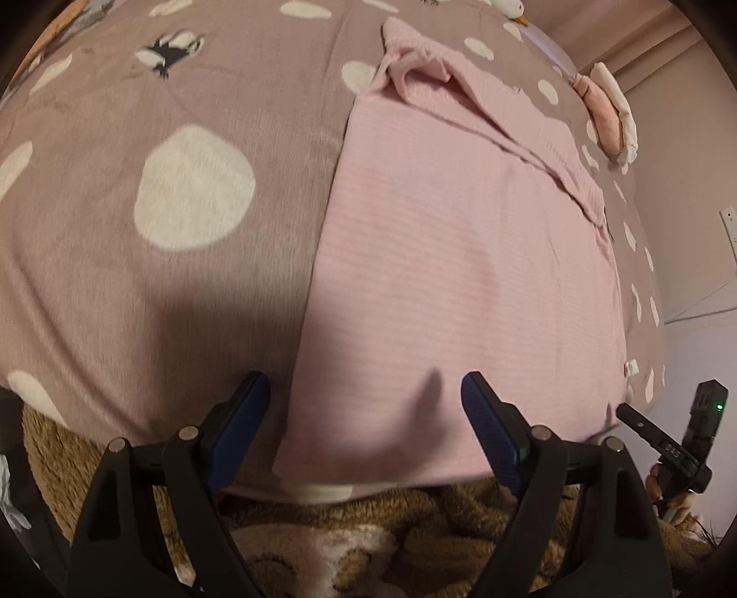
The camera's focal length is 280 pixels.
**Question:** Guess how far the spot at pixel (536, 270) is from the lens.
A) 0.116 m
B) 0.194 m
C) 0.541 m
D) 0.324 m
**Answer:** B

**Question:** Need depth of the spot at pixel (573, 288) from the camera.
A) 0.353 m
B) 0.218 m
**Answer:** B

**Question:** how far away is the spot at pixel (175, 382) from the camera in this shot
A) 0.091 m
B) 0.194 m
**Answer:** A

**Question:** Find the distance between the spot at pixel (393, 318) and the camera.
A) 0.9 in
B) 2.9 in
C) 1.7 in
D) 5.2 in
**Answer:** D

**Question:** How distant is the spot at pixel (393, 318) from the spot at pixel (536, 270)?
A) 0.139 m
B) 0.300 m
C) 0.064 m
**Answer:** A

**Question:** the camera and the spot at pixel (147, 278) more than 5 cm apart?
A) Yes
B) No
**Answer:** A

